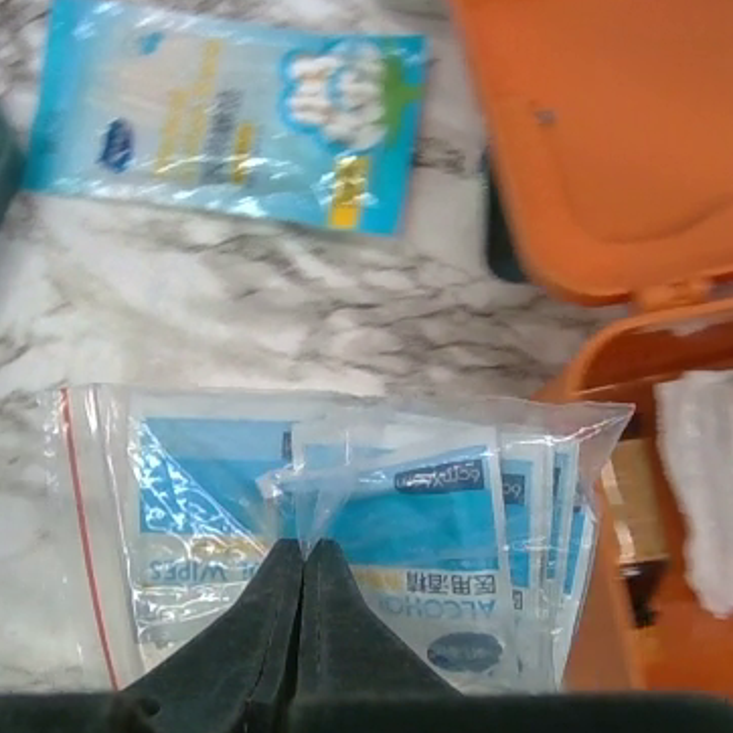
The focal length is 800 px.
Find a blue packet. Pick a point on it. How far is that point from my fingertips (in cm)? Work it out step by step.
Where the fingertips would meet: pixel (309, 557), depth ≈ 14.9 cm
Blue packet: pixel (167, 108), depth ≈ 36.0 cm
Ahead = object depth - fingertip depth = 36.0 - 14.9 = 21.1 cm
Right of the fingertips ≈ -7.3 cm
Down from the fingertips ≈ -17.6 cm
Total distance = √(ahead² + right² + down²) = √(21.1² + (-7.3)² + (-17.6)²) = 28.4 cm
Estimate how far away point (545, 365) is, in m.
0.354
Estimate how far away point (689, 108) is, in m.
0.271
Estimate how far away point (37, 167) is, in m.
0.364
